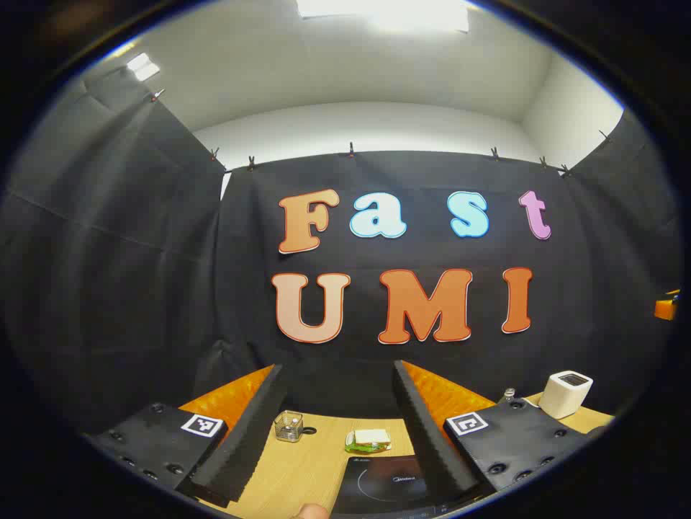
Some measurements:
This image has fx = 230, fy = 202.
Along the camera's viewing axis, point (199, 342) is 69.8 cm out.
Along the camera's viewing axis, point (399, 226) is 91.1 cm out.
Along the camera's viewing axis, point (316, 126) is 166.6 cm out.
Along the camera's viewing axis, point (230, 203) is 105.6 cm out.
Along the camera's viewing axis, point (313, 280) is 90.1 cm out.
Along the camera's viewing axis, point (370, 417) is 68.2 cm out.
